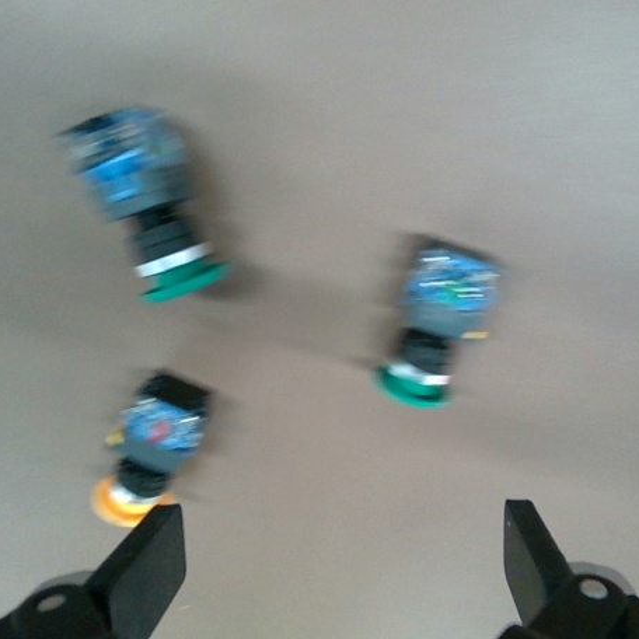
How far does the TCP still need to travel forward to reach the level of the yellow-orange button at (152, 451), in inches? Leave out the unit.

4.4

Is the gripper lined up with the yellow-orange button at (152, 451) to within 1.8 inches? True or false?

false

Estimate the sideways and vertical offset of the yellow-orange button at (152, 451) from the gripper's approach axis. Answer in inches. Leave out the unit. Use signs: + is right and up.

[-4.2, -0.8]

